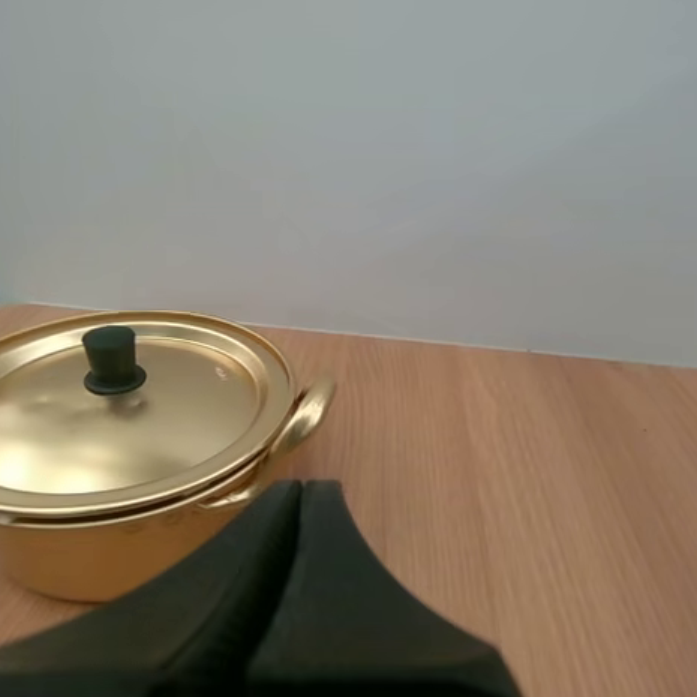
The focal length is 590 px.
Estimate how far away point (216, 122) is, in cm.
42.3
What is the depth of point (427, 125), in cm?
41.6
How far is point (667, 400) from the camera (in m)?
0.45
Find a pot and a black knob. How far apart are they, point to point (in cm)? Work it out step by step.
Pot: at (104, 439), depth: about 24.7 cm
Black knob: at (110, 344), depth: about 26.2 cm
Difference in the image plane: about 4.1 cm
Depth difference = 26.2 - 24.7 = 1.5 cm
Total distance = sqrt(difference in the image plane^2 + depth difference^2) = sqrt(4.1^2 + 1.5^2) = 4.4 cm
